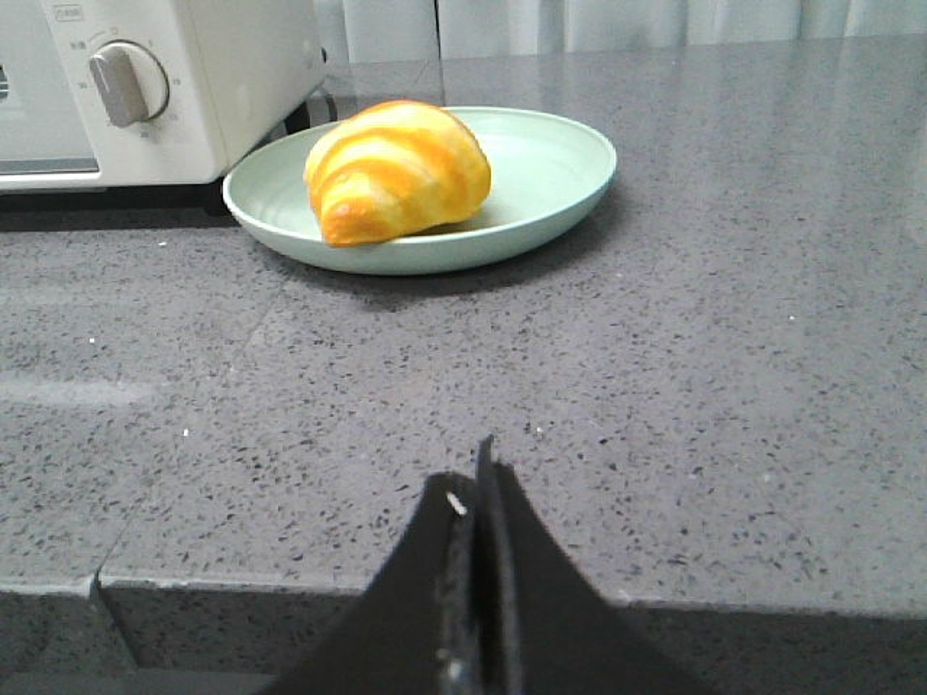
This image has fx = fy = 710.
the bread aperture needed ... 7.6 cm.
